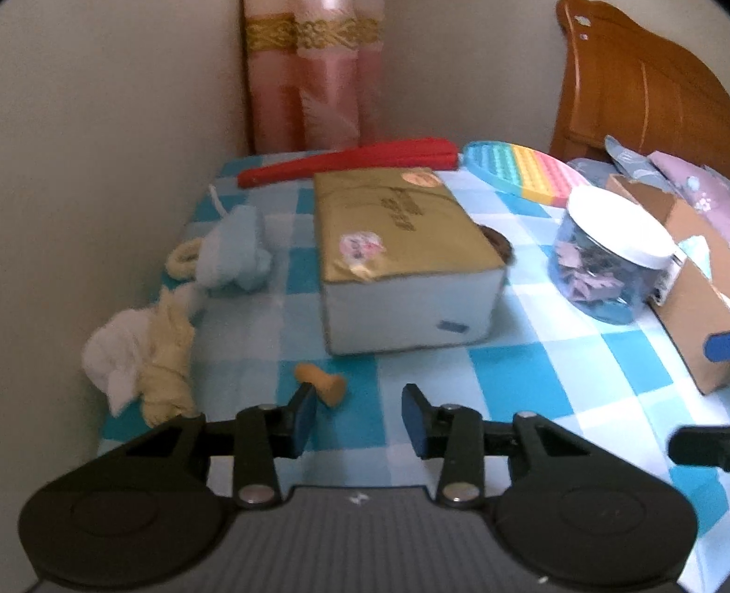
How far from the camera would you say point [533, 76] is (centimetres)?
92.7 centimetres.

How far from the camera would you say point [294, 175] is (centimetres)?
37.7 centimetres.

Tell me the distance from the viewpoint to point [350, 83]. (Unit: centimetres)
45.3 centimetres.

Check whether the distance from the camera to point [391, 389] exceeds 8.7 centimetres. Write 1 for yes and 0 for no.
1

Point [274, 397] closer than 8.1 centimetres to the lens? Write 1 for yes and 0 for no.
0

